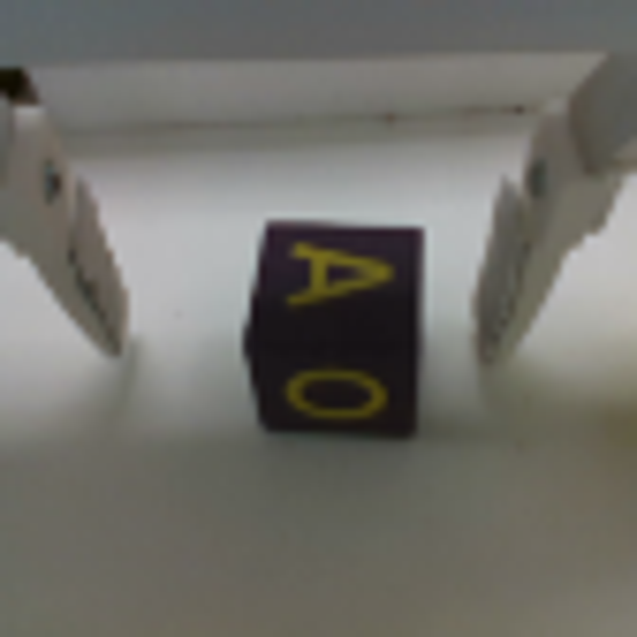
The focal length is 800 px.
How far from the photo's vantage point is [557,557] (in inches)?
6.60

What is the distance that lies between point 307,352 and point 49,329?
0.276 feet

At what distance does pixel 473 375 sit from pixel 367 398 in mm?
35

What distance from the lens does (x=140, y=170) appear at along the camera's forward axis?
0.807 ft

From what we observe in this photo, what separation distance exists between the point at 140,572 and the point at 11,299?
0.088m

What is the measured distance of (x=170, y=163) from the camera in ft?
0.811

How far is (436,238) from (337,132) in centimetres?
5.3

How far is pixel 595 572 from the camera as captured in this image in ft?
0.543

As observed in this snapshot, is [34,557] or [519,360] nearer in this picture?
[34,557]

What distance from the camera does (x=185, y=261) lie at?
0.223m

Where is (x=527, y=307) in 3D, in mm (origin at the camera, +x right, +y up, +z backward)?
(43, 3, -173)

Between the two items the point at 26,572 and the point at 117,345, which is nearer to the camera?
the point at 26,572

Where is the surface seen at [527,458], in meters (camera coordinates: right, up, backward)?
(0.045, -0.032, -0.181)

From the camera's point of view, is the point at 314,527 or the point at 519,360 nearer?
the point at 314,527

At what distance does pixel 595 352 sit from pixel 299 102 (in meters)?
0.119

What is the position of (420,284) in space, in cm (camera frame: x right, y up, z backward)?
(2.0, 0.7, -16.7)

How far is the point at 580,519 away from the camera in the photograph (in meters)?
0.172

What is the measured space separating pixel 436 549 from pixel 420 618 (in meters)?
0.014

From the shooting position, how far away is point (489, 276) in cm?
18.0

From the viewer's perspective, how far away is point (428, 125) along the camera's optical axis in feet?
0.821

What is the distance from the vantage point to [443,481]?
7.05 inches
